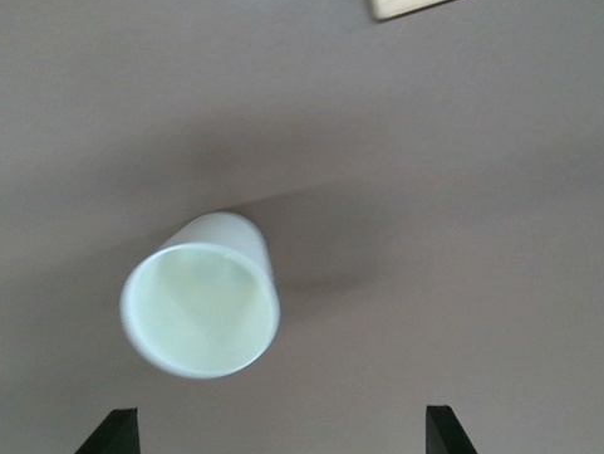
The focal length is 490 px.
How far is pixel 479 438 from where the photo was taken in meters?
0.38

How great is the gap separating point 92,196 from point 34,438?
0.20 metres

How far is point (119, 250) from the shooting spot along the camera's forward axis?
1.039 ft

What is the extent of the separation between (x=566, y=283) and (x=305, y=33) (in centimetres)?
24.2

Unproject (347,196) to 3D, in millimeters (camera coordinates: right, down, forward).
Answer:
(29, -19, 308)

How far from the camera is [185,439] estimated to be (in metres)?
0.37

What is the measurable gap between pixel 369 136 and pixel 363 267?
87 millimetres

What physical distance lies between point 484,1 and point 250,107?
145mm

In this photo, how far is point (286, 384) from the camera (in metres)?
0.35

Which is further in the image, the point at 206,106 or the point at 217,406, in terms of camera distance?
the point at 217,406

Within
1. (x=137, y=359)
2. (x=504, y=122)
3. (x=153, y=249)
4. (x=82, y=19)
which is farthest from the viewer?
(x=137, y=359)

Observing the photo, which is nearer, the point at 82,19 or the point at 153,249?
the point at 82,19

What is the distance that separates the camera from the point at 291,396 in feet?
1.17

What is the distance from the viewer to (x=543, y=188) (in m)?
0.31

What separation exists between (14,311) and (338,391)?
232mm

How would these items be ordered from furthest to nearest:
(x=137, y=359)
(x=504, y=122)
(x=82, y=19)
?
1. (x=137, y=359)
2. (x=504, y=122)
3. (x=82, y=19)

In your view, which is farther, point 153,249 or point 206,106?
point 153,249

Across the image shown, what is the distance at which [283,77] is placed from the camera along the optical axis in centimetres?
28.3

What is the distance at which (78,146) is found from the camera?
0.965ft

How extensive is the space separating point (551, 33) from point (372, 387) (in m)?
0.26

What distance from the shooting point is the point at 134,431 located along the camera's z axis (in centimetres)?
14.8

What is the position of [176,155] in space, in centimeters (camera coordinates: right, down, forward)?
(-7.6, -4.3, 29.7)

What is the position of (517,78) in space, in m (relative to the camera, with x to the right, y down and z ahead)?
(0.128, -0.088, 0.286)
